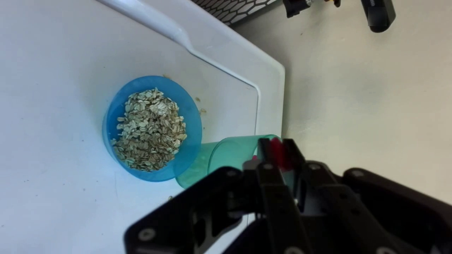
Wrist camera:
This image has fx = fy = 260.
1. check: width of the blue bowl at 145,83 < 11 inches? Yes or no?
yes
2. Let me know the depth of the blue bowl at 145,83. Tell me briefly.
The distance from the camera to the blue bowl at 145,83 is 11.7 inches.
